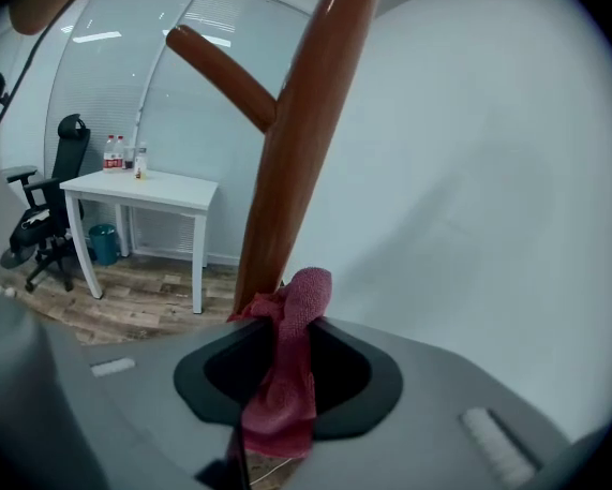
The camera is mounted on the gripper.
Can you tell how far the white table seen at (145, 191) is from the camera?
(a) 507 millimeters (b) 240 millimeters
(a) 507 millimeters
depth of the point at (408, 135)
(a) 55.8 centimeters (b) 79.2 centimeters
(a) 55.8 centimeters
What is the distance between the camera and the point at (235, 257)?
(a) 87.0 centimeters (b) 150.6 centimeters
(b) 150.6 centimeters
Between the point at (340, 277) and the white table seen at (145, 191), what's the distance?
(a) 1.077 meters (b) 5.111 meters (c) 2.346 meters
(a) 1.077 meters
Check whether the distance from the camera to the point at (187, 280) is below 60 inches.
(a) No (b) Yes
(b) Yes
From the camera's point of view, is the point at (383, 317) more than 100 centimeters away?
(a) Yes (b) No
(b) No
